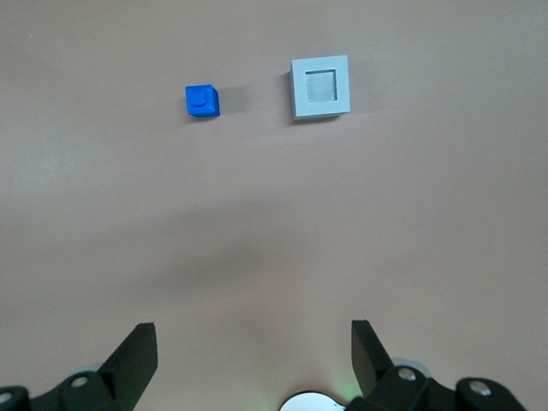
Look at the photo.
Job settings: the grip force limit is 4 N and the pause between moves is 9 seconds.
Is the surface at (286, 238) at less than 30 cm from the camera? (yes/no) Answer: No.
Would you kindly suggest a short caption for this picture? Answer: Gripper facing two blue blocks
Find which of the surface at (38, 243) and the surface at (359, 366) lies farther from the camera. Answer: The surface at (38, 243).
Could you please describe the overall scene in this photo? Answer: The view looks over a plain, pale greyish-beige surface with two blue items near the top, one darker and one lighter. Dark gripper fingers reach in from the bottom left and bottom right corners. A bright white rounded shape with a hint of green glow sits at the bottom edge between them.
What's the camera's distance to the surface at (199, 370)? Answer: 70.9 cm.
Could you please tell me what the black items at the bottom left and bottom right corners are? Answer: The gripper's fingers
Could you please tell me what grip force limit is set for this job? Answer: 4 N
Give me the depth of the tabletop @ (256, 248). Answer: 66.5 cm.
